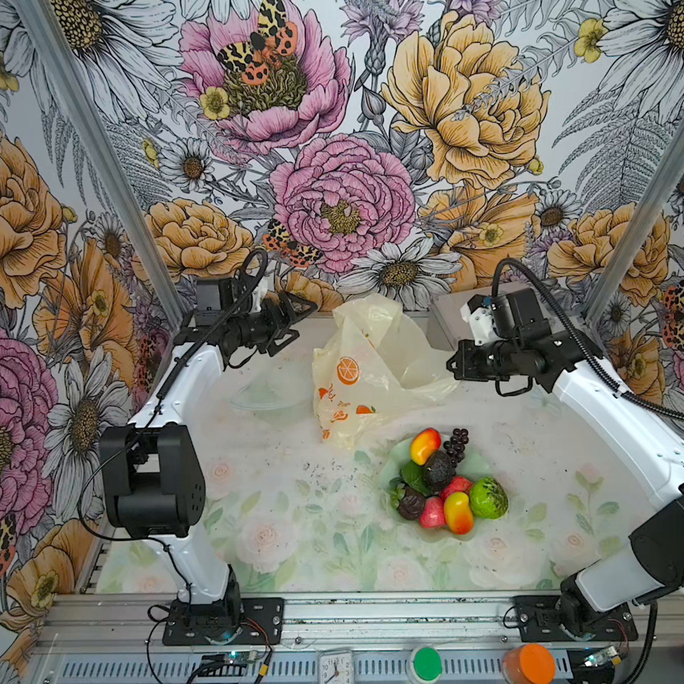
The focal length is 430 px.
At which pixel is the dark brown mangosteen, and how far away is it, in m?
(411, 505), 0.808 m
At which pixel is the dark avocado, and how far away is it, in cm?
(440, 468), 83.0 cm
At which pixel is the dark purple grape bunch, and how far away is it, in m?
(455, 447), 0.905 m
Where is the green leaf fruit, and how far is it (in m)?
(413, 474), 0.864 m
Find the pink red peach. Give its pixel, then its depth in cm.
(432, 516), 81.4 cm
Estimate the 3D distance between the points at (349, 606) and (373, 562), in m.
0.084
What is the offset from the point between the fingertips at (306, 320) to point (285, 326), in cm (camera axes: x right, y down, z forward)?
-2.4, 2.0, -9.6
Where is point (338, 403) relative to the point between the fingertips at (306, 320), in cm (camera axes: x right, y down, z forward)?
6.5, 17.0, 1.5
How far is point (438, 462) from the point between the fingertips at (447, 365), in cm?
18.9
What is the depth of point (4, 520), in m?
0.673
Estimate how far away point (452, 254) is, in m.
1.131
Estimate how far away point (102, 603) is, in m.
0.784
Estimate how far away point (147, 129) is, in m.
0.901
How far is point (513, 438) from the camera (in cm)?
99.0
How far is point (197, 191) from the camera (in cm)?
99.8
